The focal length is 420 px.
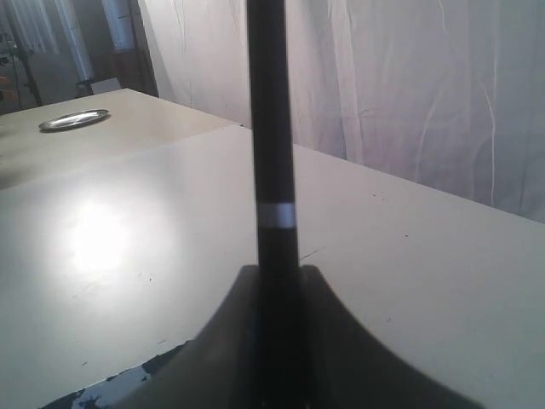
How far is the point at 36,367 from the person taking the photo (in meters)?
0.418

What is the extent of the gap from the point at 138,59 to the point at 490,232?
2.248m

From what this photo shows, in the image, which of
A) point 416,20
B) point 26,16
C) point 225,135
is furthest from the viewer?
point 26,16

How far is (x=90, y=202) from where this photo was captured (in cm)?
81.6

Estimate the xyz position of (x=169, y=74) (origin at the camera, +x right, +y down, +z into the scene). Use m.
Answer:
(-0.483, -0.525, 1.978)

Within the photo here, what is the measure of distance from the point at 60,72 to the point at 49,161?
201.6 cm

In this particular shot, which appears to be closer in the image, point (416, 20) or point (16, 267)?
point (16, 267)

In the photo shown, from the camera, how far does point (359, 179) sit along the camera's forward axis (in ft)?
2.432

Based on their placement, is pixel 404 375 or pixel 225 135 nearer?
pixel 404 375

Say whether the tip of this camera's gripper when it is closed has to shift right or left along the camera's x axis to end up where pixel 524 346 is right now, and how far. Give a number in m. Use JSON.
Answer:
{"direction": "right", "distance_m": 0.216}

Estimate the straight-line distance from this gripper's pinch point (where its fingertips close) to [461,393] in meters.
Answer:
0.285

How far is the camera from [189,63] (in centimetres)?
170.3

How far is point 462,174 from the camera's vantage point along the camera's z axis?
0.725 meters

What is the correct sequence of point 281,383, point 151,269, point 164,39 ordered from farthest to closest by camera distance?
point 164,39 → point 151,269 → point 281,383

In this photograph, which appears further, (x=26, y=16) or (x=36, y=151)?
(x=26, y=16)

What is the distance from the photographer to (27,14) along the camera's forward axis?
296.6 cm

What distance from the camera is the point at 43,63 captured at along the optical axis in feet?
9.169

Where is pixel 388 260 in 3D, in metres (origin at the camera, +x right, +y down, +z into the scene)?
(0.140, 0.089, 0.504)

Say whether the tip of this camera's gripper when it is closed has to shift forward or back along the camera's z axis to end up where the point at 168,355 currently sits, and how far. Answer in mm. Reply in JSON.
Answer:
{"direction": "forward", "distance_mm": 274}

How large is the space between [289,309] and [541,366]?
344 millimetres

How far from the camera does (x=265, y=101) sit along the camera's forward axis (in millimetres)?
102

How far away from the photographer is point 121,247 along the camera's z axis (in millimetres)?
626

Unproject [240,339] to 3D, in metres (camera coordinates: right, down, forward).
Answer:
(-0.006, 0.030, 0.084)

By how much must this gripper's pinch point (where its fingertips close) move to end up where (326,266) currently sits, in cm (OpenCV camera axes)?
(6.5, 6.3, 39.0)

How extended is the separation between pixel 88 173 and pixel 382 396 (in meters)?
1.038

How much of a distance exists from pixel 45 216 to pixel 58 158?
438 mm

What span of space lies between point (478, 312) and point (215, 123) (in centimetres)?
101.7
